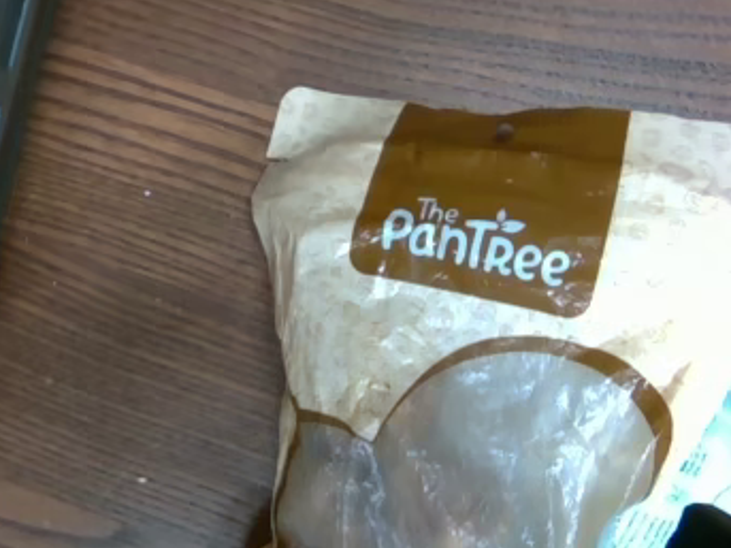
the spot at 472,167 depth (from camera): 21.2 cm
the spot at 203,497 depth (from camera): 24.9 cm
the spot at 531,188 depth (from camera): 20.5 cm
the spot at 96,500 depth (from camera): 24.8 cm
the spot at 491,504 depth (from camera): 19.1 cm
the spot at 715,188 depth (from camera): 19.8 cm
